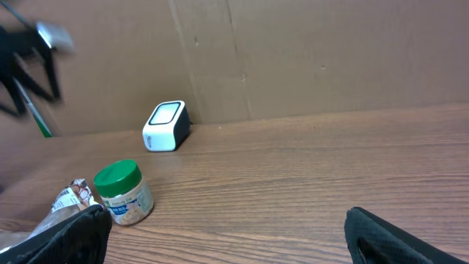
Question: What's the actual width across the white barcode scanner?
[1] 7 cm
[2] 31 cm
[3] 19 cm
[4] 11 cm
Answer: [4]

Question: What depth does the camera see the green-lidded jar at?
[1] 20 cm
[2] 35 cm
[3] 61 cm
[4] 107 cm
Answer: [2]

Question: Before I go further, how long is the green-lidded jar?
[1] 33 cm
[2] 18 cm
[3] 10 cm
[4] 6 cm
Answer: [3]

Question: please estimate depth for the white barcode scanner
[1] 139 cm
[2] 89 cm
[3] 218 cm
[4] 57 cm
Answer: [4]

